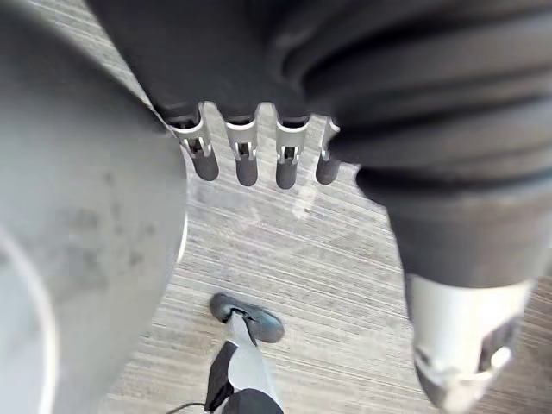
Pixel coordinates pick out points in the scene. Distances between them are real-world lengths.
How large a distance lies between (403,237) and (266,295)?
639 mm

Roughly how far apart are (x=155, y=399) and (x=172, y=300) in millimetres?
256

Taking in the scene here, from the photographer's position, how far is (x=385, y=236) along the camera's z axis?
0.716 meters

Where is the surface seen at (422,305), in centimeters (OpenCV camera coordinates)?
(3.8, 2.5, 7.3)

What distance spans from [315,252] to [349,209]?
14.6cm

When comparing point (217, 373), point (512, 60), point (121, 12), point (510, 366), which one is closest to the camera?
point (512, 60)

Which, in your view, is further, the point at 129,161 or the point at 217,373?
the point at 217,373

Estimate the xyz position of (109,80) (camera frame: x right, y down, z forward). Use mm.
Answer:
(-57, -43, 85)

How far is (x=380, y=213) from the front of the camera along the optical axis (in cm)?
70.9

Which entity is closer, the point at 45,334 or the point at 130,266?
the point at 45,334

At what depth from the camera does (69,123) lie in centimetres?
6.3

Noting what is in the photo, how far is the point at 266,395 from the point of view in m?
0.353

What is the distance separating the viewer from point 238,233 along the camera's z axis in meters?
0.643

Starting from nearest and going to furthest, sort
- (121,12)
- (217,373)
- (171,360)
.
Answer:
1. (121,12)
2. (217,373)
3. (171,360)

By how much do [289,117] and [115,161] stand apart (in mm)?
78

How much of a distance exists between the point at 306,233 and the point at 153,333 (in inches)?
17.57

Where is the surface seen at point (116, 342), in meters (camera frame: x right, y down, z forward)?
(-0.051, 0.039, 0.079)

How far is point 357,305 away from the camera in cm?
71.9

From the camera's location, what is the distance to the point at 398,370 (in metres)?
0.763

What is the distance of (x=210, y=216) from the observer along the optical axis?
2.059 ft

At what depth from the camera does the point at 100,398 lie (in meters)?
0.079

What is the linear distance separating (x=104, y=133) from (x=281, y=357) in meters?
0.739

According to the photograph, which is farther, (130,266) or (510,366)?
(510,366)
